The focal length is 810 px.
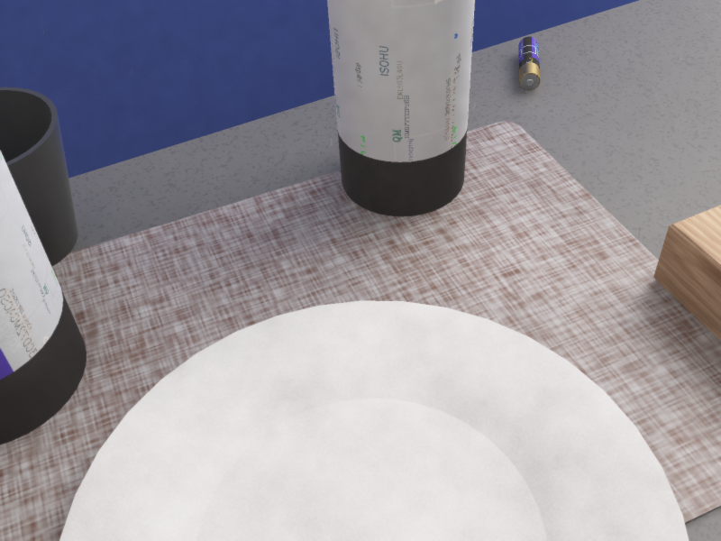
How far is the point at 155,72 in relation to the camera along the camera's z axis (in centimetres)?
79.0

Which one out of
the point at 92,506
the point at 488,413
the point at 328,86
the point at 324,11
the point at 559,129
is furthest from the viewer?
the point at 328,86

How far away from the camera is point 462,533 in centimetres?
33.0

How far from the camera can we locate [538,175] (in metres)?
0.497

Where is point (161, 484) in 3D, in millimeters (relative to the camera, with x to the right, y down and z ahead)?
(-84, 91, 345)

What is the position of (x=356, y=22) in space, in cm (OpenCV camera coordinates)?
(-0.2, -12.1, 39.6)

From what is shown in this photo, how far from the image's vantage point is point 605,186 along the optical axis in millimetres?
490

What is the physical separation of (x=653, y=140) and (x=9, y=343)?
0.397m

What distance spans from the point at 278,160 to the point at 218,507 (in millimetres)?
248

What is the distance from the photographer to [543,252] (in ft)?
1.472

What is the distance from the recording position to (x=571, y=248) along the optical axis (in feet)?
1.477

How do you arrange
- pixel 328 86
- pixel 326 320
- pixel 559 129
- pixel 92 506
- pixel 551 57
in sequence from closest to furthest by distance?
pixel 92 506
pixel 326 320
pixel 559 129
pixel 551 57
pixel 328 86

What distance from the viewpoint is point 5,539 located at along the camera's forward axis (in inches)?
13.43

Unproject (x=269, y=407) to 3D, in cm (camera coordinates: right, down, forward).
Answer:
(-4.2, 6.3, 37.5)

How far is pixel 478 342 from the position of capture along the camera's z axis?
389 mm

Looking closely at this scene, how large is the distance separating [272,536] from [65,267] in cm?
21.2

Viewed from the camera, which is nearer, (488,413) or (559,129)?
(488,413)

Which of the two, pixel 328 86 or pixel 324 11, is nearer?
pixel 324 11

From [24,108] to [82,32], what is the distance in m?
0.319

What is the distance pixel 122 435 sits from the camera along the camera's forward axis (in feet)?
1.175

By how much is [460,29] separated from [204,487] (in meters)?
0.250

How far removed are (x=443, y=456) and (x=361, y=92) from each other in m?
0.191

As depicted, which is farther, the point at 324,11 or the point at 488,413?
the point at 324,11
